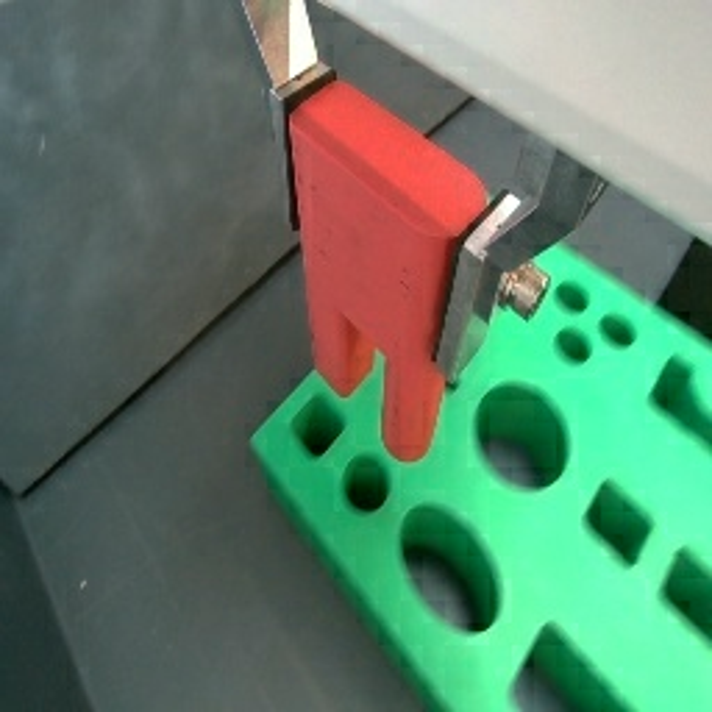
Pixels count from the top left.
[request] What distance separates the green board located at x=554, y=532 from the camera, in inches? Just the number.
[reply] 8.6
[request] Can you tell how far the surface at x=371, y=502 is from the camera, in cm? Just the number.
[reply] 26.8
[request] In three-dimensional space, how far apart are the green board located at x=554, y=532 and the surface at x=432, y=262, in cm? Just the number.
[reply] 15.7
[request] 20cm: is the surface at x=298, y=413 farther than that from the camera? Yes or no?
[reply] Yes.
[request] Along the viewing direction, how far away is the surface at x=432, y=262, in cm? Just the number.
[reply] 11.6
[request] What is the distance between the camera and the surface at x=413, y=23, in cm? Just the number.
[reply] 7.6
